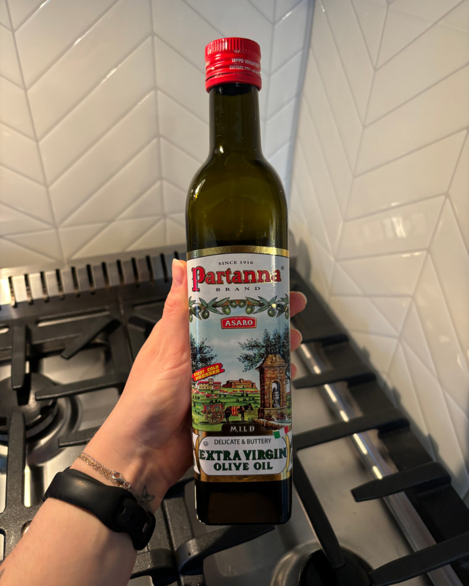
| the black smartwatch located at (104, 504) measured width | 19 mm |
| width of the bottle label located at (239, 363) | 55 mm |
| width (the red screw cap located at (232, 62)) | 30 mm |
